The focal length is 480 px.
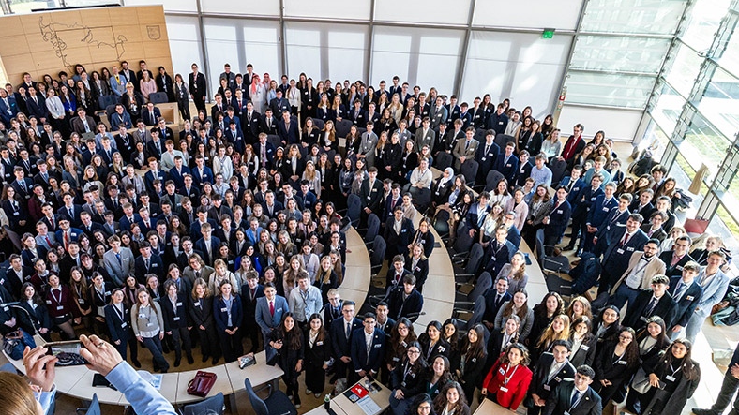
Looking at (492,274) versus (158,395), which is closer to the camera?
(158,395)

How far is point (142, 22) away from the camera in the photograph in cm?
1450

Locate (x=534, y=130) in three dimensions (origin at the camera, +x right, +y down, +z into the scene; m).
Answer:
(3.78, -1.74, 11.99)

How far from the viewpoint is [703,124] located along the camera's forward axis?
12168 mm

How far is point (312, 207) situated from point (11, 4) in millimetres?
12664

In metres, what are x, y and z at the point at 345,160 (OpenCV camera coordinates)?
(-0.58, -0.97, 10.55)

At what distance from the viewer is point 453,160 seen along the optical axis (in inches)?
462

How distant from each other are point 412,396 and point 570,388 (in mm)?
1737

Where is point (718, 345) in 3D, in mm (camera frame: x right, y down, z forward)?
(5463, 2229, 8085)

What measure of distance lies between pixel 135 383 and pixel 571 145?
38.5 feet

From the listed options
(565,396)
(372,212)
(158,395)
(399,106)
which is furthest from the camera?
(399,106)

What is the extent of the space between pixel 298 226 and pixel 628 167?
1036 cm

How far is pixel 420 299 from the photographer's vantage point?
22.7 feet

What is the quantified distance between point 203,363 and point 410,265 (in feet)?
11.9

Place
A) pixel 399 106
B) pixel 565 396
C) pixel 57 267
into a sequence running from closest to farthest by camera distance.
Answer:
pixel 565 396 → pixel 57 267 → pixel 399 106

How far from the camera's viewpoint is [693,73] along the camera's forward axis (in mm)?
12954

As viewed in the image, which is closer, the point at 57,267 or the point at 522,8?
the point at 57,267

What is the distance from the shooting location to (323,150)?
10.9 m

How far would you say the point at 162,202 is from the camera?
8492 millimetres

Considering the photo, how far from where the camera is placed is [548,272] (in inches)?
363

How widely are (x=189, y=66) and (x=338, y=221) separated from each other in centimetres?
1177

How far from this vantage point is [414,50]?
49.3 feet

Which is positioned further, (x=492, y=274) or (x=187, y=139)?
(x=187, y=139)
